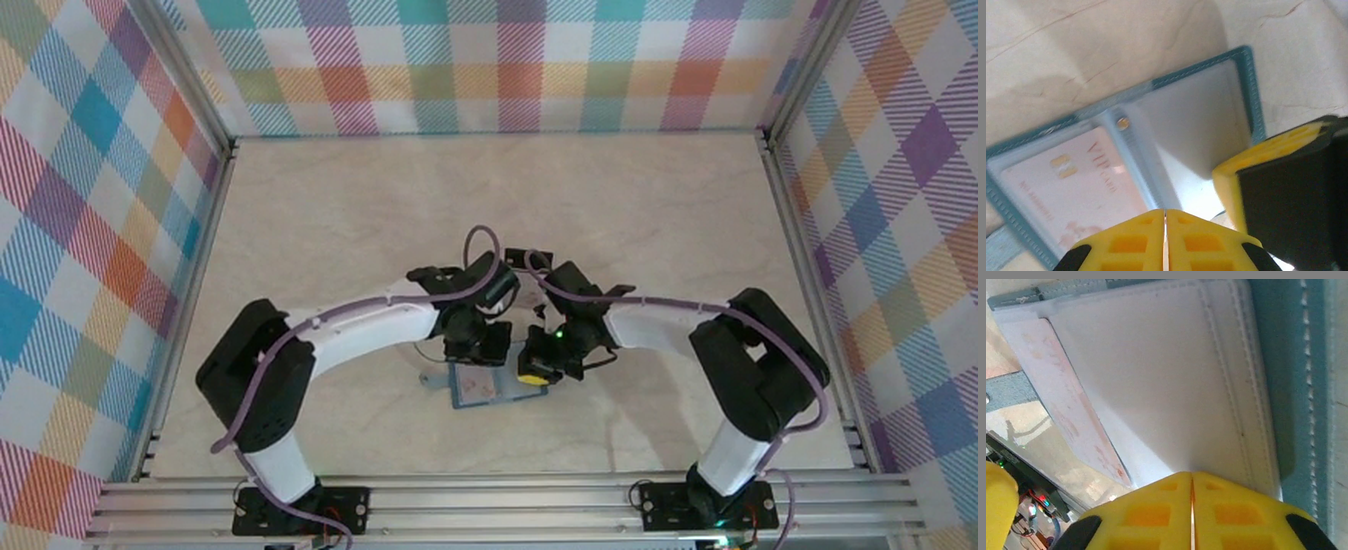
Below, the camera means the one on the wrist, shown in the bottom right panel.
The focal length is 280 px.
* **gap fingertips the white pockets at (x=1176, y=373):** 0.042 meters
